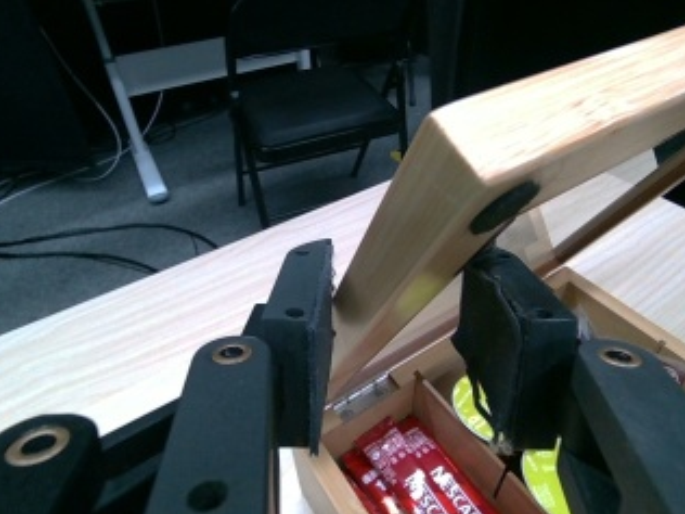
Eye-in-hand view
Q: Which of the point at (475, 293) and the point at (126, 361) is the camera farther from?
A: point at (126, 361)
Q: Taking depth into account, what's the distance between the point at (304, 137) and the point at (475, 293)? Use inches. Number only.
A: 43.8
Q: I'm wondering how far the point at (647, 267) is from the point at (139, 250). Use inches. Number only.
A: 56.1
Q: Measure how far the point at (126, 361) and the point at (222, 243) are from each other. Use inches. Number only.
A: 45.6
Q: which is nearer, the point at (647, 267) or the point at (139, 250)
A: point at (647, 267)
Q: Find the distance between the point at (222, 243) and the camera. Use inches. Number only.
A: 59.6
